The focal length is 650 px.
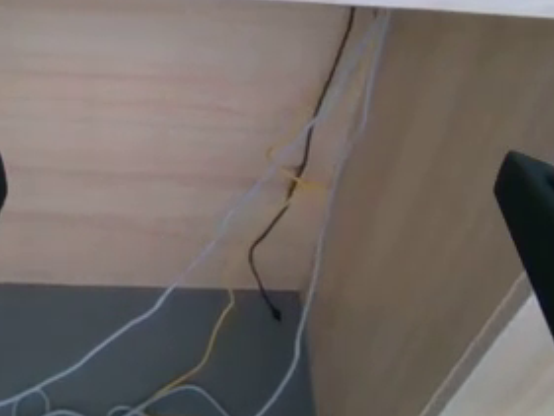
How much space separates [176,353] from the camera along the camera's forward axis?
1227 mm

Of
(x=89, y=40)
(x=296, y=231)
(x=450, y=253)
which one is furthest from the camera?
(x=296, y=231)

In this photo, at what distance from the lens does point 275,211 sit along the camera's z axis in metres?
1.18

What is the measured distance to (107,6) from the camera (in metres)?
0.86

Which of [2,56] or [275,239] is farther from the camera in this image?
[275,239]

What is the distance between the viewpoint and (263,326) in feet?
4.23

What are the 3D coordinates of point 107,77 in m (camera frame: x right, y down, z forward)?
(-0.251, -0.192, 0.940)

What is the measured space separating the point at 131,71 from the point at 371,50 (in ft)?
1.13

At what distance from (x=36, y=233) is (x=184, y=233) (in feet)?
0.90

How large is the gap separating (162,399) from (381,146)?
0.61m

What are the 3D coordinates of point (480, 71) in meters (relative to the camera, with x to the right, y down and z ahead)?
(0.197, -0.134, 0.660)

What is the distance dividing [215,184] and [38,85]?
33.9 centimetres

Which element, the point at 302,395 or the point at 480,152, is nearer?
the point at 480,152

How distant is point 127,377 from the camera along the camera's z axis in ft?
3.88

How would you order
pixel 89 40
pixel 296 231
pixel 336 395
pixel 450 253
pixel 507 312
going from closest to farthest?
pixel 507 312, pixel 450 253, pixel 89 40, pixel 336 395, pixel 296 231

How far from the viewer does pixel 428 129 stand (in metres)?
0.77

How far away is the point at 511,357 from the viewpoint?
0.63m

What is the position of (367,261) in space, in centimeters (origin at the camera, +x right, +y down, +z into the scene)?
(12.8, 7.6, 95.5)

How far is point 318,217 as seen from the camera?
1186mm

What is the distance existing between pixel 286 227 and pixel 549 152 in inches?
27.30

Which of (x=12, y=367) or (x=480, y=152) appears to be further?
(x=12, y=367)

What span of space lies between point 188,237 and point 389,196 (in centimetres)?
46.8

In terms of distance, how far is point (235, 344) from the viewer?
125.6 cm
